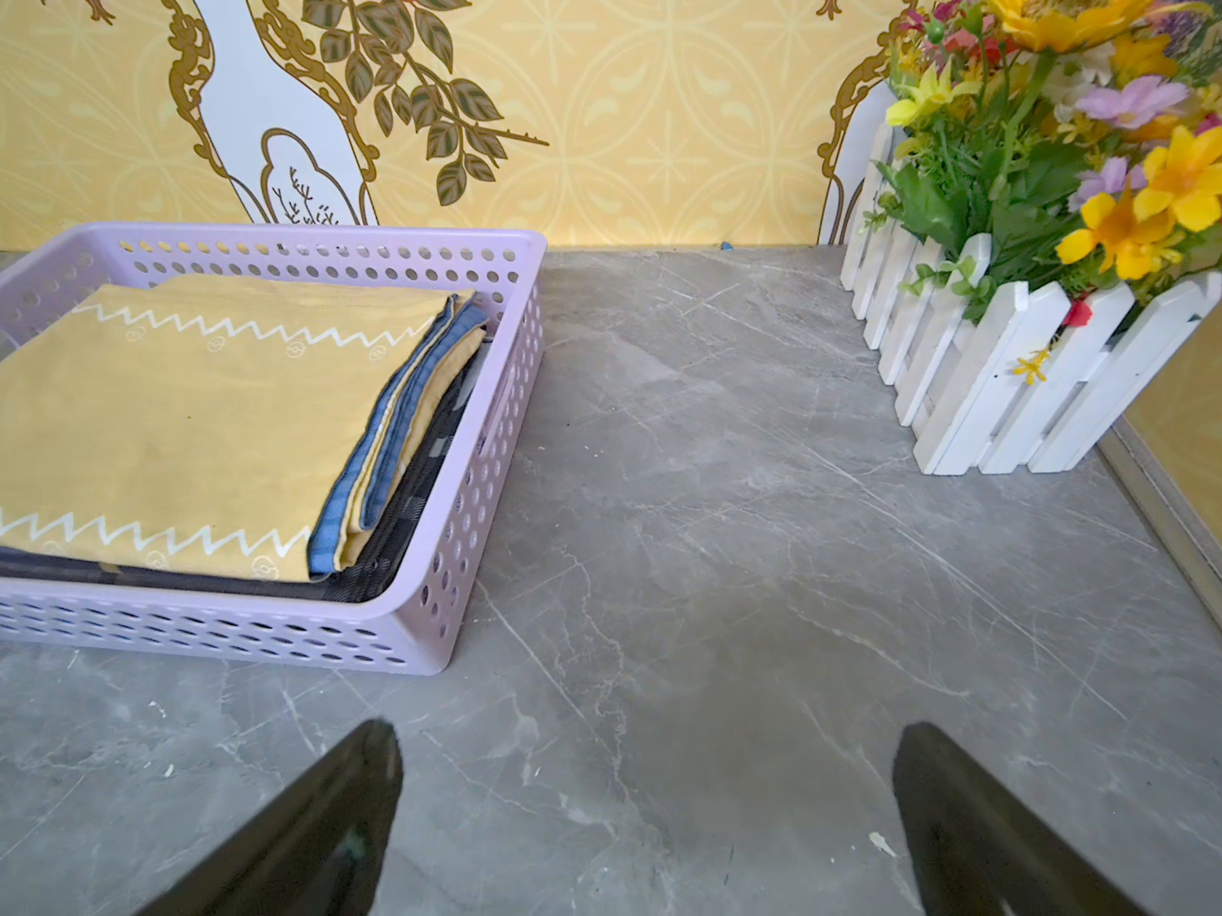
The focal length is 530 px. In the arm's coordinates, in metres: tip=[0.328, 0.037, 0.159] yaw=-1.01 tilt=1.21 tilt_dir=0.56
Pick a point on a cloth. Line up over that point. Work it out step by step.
Cloth: pixel (156, 441)
Going straight down, the gripper lands at: (643, 873)
Gap right in the image: about -0.252 m
Gap up in the image: about 0.161 m
Image right, in the arm's axes = (cos(yaw), sin(yaw)) = (cos(-1.01), sin(-1.01)) = (0.532, -0.847)
Image up, in the arm's axes = (-sin(yaw), cos(yaw)) = (0.847, 0.532)
Move = gap right * image right + gap up * image up = -0.252 * (0.532, -0.847) + 0.161 * (0.847, 0.532) = (0.002, 0.299) m
Target = tip + move = (0.328, 0.037) + (0.002, 0.299) = (0.330, 0.336) m
Distance to move = sqrt(0.002^2 + 0.299^2) = 0.299 m
Lined up before moving (within 0.02 m)? 0.299 >= 0.02, so no
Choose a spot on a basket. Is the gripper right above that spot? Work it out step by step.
Basket: pixel (397, 632)
Going straight down, the gripper lands at: (643, 873)
Gap right in the image: about -0.095 m
Gap up in the image: about 0.063 m
Image right, in the arm's axes = (cos(yaw), sin(yaw)) = (cos(-1.01), sin(-1.01)) = (0.532, -0.847)
Image up, in the arm's axes = (-sin(yaw), cos(yaw)) = (0.847, 0.532)
Move = gap right * image right + gap up * image up = -0.095 * (0.532, -0.847) + 0.063 * (0.847, 0.532) = (0.003, 0.114) m
Target = tip + move = (0.328, 0.037) + (0.003, 0.114) = (0.331, 0.151) m
Distance to move = sqrt(0.003^2 + 0.114^2) = 0.114 m
Lined up (within 0.02 m)? 0.114 >= 0.02, so no
